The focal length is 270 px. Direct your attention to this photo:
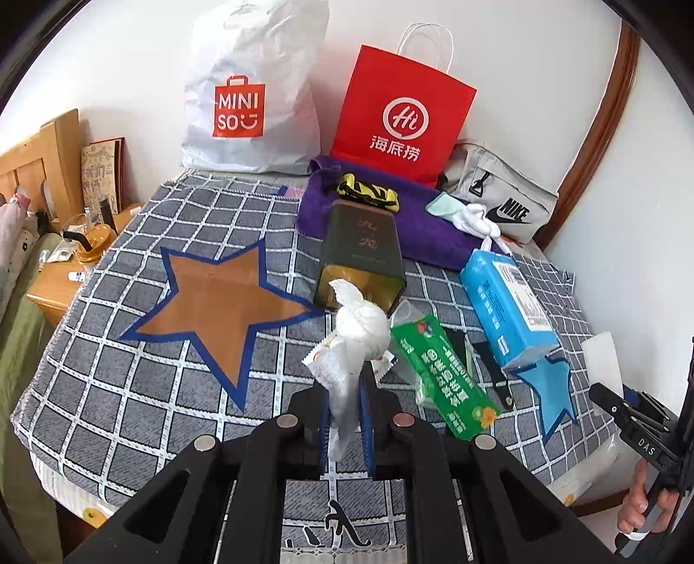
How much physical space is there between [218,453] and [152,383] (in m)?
0.164

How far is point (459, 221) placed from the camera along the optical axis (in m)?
0.459

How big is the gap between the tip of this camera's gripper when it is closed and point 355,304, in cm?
3.5

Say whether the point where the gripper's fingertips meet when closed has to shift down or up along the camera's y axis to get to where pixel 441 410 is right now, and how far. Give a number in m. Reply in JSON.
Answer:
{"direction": "down", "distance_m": 0.057}

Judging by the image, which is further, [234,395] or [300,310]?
[300,310]

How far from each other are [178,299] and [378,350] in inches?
7.94

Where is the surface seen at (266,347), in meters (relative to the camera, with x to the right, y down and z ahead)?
(-0.066, 0.040, 0.224)

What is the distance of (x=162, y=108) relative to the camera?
0.393m

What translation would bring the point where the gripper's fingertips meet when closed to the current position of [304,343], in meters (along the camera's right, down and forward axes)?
(-0.034, 0.003, 0.108)

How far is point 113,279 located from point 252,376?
0.191 meters

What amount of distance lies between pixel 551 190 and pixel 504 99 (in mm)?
262

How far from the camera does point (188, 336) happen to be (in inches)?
8.16

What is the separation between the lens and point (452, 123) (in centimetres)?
39.0

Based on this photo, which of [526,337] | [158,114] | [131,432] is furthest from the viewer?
[158,114]

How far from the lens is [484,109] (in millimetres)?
450

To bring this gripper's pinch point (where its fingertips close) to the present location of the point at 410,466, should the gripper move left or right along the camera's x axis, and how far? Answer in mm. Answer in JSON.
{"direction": "right", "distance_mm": 17}

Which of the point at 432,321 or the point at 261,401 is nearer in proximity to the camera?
the point at 261,401

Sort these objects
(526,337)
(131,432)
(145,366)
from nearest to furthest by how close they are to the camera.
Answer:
(131,432), (145,366), (526,337)

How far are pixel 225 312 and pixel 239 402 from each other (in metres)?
0.088

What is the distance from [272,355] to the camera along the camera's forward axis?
22.0cm

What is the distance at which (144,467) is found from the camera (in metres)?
0.123

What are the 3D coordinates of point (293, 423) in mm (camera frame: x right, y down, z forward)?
(-15, 37, 74)

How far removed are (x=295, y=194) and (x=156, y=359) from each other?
0.319 meters

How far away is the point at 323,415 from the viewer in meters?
0.081

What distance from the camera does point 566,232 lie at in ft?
2.004

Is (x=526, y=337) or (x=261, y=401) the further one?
(x=526, y=337)

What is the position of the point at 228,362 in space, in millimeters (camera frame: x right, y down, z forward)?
(-95, 51, 204)
